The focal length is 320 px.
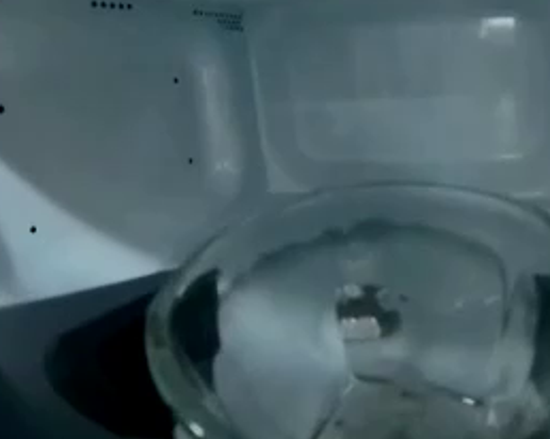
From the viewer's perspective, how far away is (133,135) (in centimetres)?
23.2

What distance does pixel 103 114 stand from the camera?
20.9cm

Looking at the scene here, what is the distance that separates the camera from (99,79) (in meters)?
0.201

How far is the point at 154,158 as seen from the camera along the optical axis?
0.251 metres

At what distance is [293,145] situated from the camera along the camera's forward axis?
334 millimetres

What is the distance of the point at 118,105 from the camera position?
21.8cm

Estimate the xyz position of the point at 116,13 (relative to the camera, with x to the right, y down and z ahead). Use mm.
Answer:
(-121, -133, 197)

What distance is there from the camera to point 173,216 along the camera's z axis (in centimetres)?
27.2

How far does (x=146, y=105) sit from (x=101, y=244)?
0.335ft

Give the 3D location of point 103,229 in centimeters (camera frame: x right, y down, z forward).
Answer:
(-11.6, 1.1, 22.5)

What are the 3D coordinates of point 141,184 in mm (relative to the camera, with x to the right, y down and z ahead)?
(-99, -22, 245)

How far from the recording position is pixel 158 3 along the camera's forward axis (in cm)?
22.1

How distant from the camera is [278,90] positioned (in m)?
0.314
